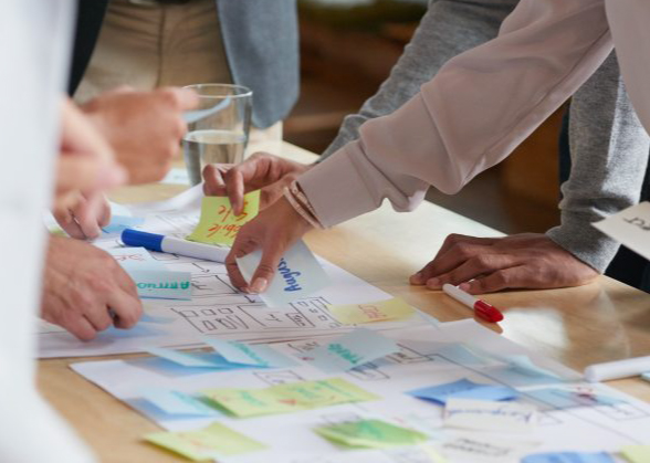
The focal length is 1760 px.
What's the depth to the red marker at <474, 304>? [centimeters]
Approximately 193.5 cm
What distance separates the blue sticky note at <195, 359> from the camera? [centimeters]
Approximately 170.5 cm
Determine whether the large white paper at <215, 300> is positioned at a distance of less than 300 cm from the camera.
Yes
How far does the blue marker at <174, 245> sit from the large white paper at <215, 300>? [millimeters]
Approximately 178 mm
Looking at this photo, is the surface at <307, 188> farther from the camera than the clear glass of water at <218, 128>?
No
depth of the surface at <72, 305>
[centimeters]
Approximately 175.3 cm
